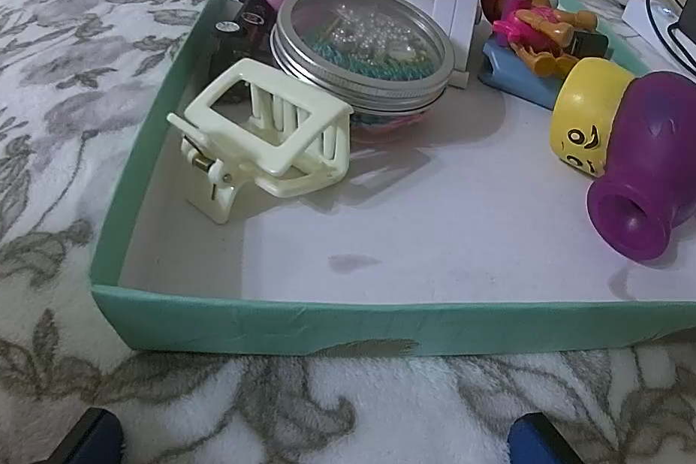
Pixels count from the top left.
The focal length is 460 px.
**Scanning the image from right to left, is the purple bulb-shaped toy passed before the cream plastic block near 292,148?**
Yes.

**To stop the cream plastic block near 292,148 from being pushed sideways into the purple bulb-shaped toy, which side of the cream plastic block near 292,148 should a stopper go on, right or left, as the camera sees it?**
Right.

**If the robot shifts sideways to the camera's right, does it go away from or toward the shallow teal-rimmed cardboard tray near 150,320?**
Away from.

